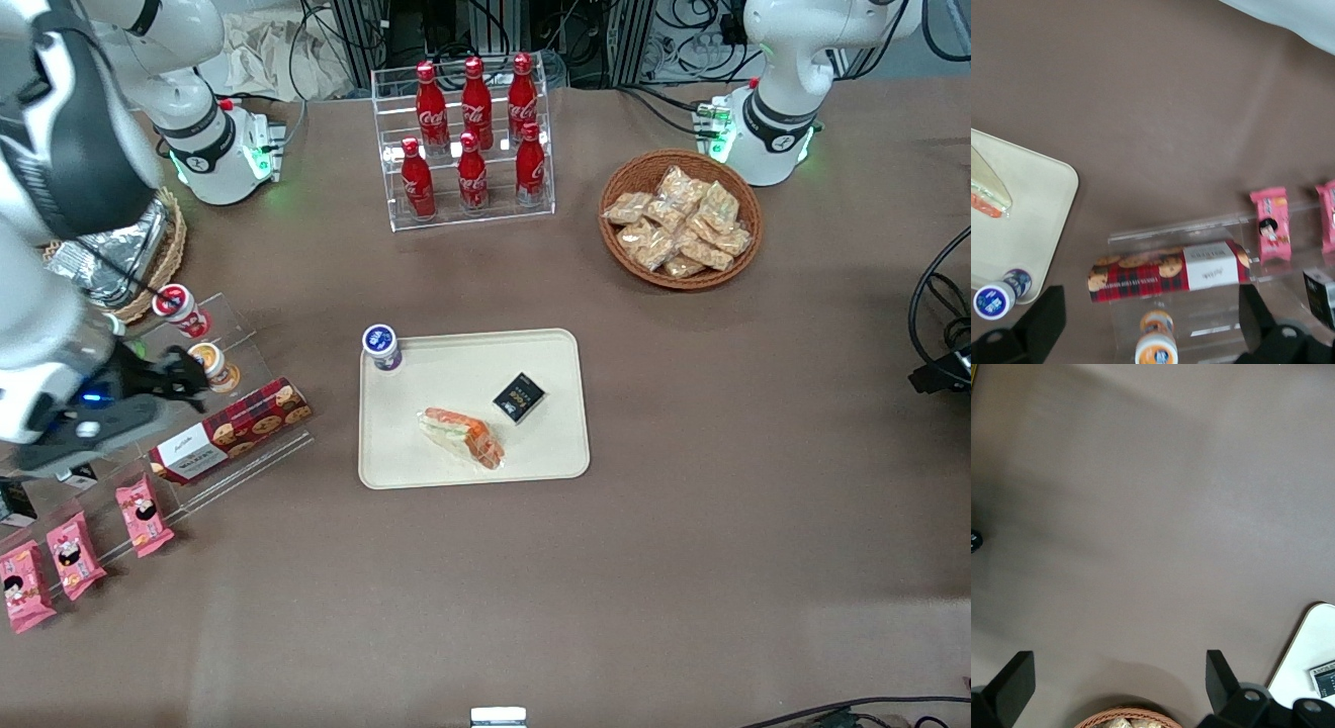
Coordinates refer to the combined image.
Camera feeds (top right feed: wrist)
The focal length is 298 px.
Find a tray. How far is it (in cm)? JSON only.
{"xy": [1039, 224], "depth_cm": 53.0}
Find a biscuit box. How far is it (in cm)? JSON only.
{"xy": [1166, 269], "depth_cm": 43.1}
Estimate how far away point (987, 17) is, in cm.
50.9
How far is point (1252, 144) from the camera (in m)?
0.539
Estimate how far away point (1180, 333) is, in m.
0.548
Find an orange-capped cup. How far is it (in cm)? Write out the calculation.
Location: (1155, 351)
Opposite edges: (1138, 339), (1175, 339)
Span in pixels = 1175 - 1138 = 37 px
True span: about 4.8 cm
Distance = focal length * true span / span in pixels = 298 * 4.8 / 37 = 38.7 cm
